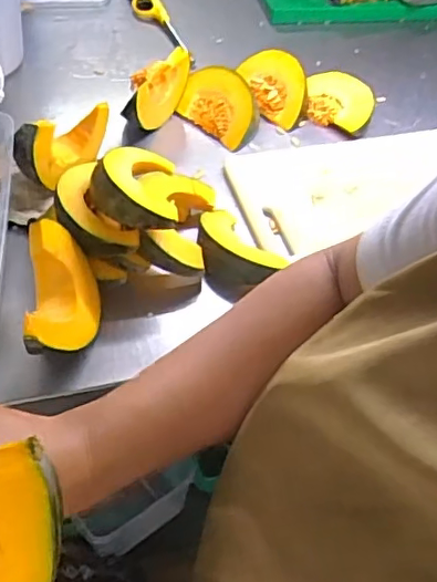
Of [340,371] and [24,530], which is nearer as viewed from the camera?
[24,530]

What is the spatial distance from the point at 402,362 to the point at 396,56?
2.874 feet

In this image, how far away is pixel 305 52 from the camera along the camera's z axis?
38.62 inches

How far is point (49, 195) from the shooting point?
67.8 cm

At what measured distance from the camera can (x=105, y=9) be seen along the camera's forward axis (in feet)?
3.340

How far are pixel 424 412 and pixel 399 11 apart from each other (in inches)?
39.32

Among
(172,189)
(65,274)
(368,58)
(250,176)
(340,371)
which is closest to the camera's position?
(340,371)

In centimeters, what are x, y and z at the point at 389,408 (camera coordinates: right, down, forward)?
(6.4, 4.4, 24.4)

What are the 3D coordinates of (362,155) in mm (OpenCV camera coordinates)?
(178, -169, 770)

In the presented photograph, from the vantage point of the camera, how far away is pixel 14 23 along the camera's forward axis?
80.8cm

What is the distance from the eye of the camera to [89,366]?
0.558 m

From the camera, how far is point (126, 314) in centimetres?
59.8

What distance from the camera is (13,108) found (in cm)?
84.7

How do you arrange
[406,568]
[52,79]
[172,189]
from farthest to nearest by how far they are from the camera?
1. [52,79]
2. [172,189]
3. [406,568]

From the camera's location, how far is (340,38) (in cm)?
100.7

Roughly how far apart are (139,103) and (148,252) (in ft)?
0.698

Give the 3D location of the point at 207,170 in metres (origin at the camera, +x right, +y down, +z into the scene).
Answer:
(-0.013, -0.145, 0.744)

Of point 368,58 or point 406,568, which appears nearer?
point 406,568

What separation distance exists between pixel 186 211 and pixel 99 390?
0.228 meters

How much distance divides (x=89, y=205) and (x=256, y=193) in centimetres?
20.6

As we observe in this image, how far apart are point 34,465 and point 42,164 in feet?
1.468

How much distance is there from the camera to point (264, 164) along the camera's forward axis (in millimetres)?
756

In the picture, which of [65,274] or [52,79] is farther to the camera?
[52,79]
